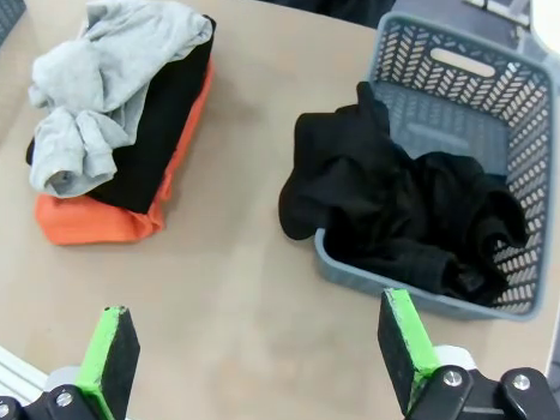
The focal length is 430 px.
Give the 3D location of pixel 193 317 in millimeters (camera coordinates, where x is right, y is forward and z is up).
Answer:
(-97, 473, -121)

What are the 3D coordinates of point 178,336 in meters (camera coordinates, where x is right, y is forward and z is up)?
(-0.114, 0.467, -0.142)

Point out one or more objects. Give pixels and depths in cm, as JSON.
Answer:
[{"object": "black garment", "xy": [410, 207], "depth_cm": 42.4}]

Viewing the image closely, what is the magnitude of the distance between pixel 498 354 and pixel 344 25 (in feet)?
1.625

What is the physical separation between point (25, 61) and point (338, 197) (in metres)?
0.562

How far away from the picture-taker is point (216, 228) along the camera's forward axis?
0.506m

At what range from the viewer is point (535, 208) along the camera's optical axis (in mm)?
408

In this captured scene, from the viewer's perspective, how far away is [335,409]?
440 mm

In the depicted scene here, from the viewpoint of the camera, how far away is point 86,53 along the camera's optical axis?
0.430 metres

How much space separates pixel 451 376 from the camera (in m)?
0.093

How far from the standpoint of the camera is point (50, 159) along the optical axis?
394 millimetres

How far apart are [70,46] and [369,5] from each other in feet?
1.943

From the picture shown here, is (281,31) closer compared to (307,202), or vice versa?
(307,202)

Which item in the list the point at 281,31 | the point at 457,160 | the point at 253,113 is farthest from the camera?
the point at 281,31

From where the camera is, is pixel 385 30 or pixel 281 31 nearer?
pixel 385 30

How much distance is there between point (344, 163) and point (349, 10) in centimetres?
55.3

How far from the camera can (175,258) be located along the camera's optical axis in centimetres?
49.4

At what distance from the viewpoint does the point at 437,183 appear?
17.17 inches
